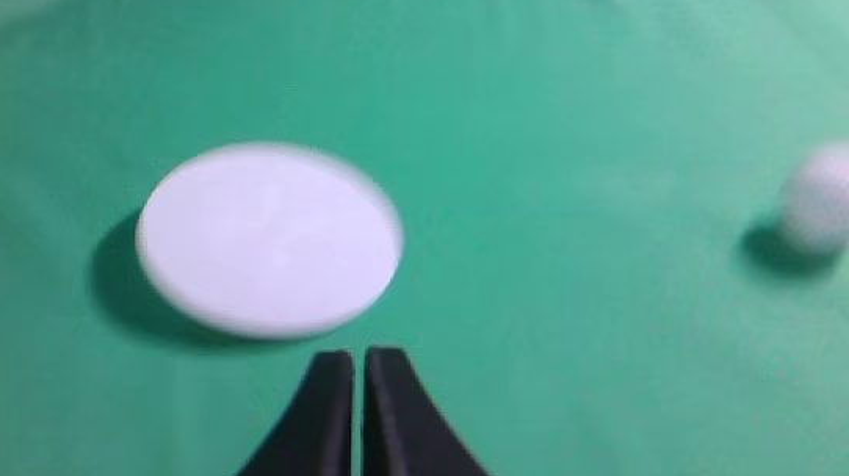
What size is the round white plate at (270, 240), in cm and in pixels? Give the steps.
Physical size ≈ 11.7 cm
Edges: (137, 241), (401, 241)
Size in pixels = 401 − 137 = 264 px
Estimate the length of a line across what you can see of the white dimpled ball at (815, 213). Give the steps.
Physical size ≈ 4.7 cm
Edges: (815, 152), (815, 254)
Size in pixels = 254 − 152 = 102 px
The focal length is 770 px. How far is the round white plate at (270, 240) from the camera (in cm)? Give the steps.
Distance = focal length × physical size / size in pixels = 770 × 11.7 / 264 = 34.1 cm
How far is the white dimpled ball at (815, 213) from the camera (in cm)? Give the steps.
Distance = focal length × physical size / size in pixels = 770 × 4.7 / 102 = 35.5 cm
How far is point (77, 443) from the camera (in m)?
0.266
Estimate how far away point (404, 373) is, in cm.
10.7
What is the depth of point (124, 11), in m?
0.549
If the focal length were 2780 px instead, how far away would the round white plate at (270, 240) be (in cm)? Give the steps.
Distance = focal length × physical size / size in pixels = 2780 × 11.7 / 264 = 123.2 cm
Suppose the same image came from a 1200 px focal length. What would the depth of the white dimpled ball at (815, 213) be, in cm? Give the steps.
Distance = focal length × physical size / size in pixels = 1200 × 4.7 / 102 = 55.3 cm
